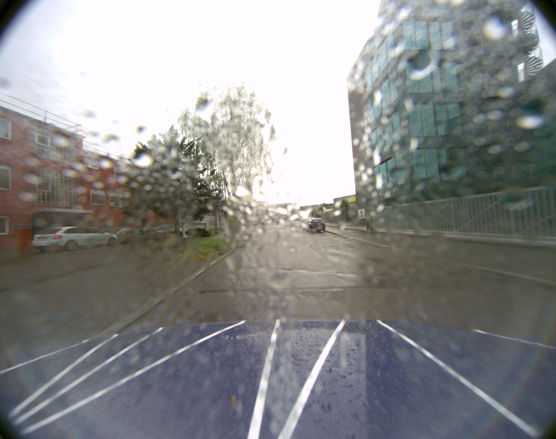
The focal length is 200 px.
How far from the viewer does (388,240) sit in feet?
39.7

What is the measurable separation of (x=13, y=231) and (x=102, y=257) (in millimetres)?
10010

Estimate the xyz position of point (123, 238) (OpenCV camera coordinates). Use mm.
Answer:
(-12447, 1324, 15619)

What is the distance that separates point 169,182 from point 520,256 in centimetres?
1845

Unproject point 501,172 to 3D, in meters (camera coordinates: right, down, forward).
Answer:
(19.91, -4.36, 17.47)

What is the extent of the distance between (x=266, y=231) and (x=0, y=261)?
70.7 ft

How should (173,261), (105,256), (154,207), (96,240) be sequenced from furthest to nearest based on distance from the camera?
(96,240)
(154,207)
(105,256)
(173,261)

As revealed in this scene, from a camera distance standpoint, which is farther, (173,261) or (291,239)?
(291,239)

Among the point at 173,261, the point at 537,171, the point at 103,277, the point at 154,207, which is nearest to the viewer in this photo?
the point at 103,277

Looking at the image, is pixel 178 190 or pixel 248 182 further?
pixel 248 182

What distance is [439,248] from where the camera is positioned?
8576 millimetres

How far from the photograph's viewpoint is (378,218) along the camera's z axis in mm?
15638

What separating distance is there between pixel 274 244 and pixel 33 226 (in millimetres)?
17068

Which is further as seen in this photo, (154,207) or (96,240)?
(96,240)

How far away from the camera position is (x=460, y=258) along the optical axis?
269 inches

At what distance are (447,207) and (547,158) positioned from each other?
15356 millimetres

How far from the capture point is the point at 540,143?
1628cm

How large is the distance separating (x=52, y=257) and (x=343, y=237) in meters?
17.5

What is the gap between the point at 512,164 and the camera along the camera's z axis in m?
18.5

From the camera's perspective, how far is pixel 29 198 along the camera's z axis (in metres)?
13.6

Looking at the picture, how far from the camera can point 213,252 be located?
8.41 metres

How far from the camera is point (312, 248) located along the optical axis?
1089cm

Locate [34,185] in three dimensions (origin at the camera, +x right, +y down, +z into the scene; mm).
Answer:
(-17594, -2609, 14068)
